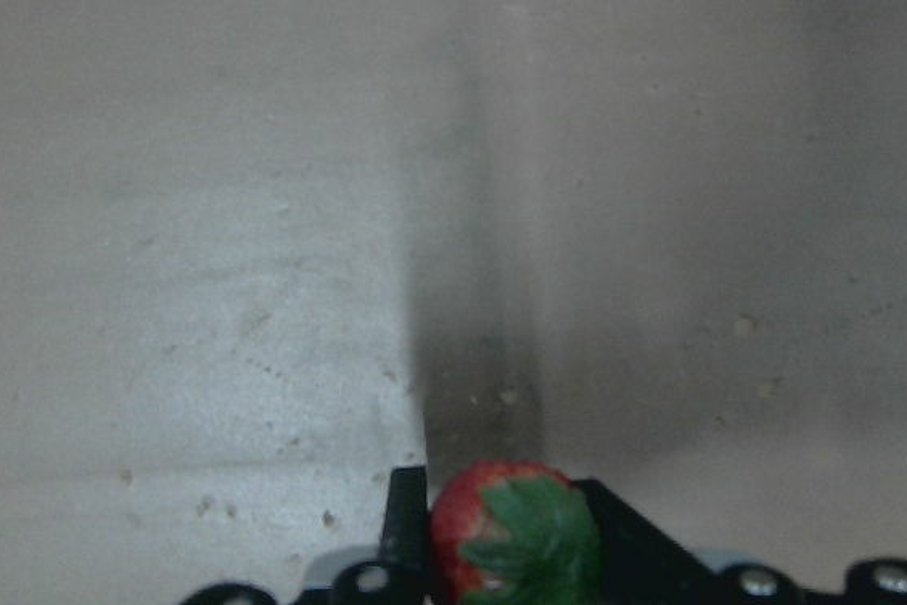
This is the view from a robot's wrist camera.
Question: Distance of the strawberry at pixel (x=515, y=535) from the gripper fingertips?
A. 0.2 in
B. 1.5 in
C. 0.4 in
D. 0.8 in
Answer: B

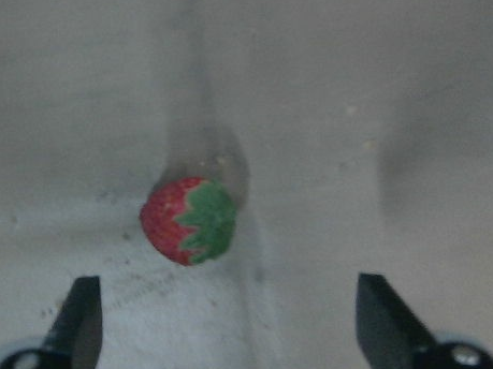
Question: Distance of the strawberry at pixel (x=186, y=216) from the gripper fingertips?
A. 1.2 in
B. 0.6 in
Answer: A

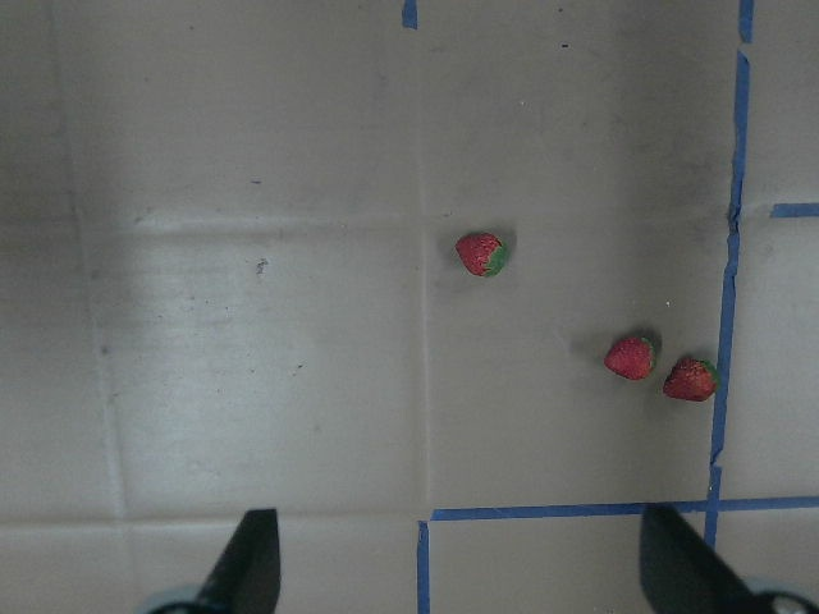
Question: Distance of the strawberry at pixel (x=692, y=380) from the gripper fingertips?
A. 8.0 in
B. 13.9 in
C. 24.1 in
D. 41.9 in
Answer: B

